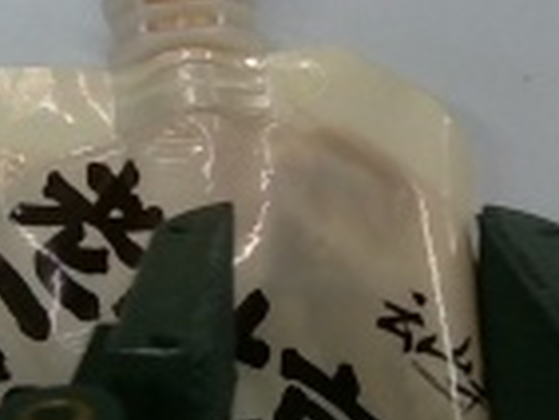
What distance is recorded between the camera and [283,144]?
100 millimetres

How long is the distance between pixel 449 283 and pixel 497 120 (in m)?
0.044

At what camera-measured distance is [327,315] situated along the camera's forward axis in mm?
90

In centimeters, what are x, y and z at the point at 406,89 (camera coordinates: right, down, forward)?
(1.6, -1.5, 10.6)

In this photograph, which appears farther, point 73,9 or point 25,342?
point 73,9

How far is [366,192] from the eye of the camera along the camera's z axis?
0.096 meters

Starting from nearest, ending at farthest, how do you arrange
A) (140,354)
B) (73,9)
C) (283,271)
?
1. (140,354)
2. (283,271)
3. (73,9)

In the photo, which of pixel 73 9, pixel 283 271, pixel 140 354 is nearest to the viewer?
pixel 140 354

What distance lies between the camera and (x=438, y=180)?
98 mm

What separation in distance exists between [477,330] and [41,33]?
0.082 meters

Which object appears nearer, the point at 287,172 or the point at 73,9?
the point at 287,172

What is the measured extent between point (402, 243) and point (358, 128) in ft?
0.051

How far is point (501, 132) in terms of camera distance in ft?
0.416

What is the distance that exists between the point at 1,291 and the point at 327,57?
1.85 inches

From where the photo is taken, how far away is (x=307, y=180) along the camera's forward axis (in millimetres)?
97

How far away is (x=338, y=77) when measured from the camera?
104 mm

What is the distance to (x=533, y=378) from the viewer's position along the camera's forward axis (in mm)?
78

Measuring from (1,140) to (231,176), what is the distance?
0.091 feet

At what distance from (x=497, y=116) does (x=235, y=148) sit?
0.157 ft

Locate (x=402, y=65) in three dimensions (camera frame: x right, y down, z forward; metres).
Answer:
(0.019, -0.022, 0.132)

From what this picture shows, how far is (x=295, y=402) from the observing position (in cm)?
8.7

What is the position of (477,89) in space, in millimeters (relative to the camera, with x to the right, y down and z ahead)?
(30, -18, 130)
